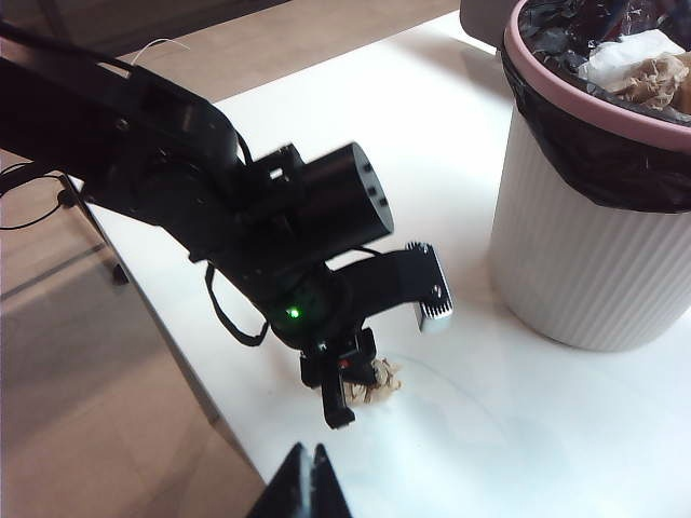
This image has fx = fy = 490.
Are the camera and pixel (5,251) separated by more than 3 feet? yes
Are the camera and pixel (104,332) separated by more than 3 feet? yes
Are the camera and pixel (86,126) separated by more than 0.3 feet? yes
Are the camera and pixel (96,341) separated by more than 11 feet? no
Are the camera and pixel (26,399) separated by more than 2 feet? yes
